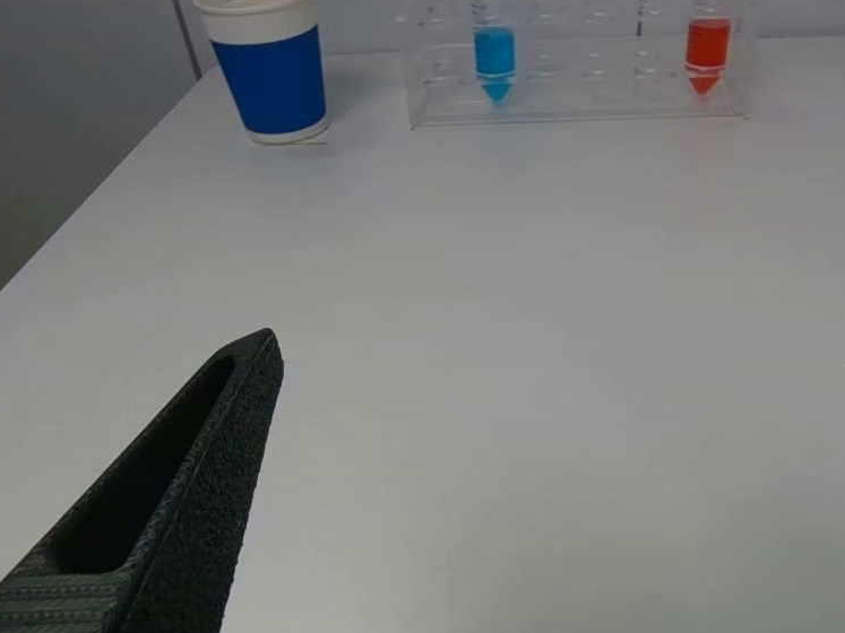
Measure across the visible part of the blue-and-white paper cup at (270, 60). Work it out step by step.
Actual span ≈ 6.5 cm
Opposite edges: (221, 65), (320, 56)
Span in pixels = √((320 - 221)² + (65 - 56)²) = 99 px
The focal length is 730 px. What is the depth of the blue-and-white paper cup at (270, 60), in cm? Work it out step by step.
Distance from the camera = focal length × actual span / span in pixels = 730 × 6.5 / 99 = 47.9 cm
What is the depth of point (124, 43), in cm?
68.5
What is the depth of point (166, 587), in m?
0.079
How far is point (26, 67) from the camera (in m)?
0.706
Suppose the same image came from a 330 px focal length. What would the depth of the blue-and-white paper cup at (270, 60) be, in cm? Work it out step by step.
Distance from the camera = focal length × actual span / span in pixels = 330 × 6.5 / 99 = 21.7 cm
